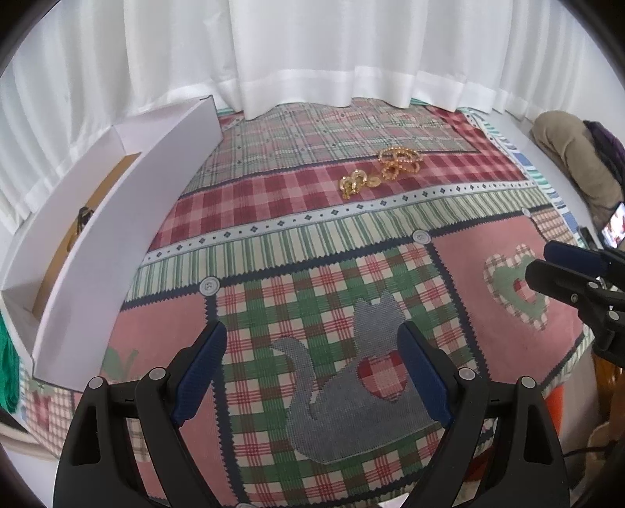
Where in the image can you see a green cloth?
[8,375]

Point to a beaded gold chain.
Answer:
(400, 161)

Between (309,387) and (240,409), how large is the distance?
0.063 meters

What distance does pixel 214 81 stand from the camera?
412mm

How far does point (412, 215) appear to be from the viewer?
277 millimetres

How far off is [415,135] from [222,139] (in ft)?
1.216

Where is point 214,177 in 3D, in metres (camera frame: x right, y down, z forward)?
(-0.148, -0.125, 0.336)

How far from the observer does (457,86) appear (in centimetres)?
40.1

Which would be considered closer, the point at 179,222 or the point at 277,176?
the point at 179,222

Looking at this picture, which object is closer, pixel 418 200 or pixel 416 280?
pixel 416 280

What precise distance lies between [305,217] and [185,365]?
22.9 centimetres

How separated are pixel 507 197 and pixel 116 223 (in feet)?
1.851

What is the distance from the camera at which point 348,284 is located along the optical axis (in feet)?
0.764

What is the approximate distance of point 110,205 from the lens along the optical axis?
0.631 ft

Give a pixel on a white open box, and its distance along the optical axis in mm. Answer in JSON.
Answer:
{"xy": [116, 211], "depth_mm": 204}

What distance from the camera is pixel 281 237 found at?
0.877ft

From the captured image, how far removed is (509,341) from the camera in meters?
0.181

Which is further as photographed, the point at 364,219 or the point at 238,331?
the point at 364,219

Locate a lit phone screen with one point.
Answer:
(615, 229)

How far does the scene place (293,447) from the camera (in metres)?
0.150

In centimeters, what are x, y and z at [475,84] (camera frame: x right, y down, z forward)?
(49.5, -52.1, 44.9)
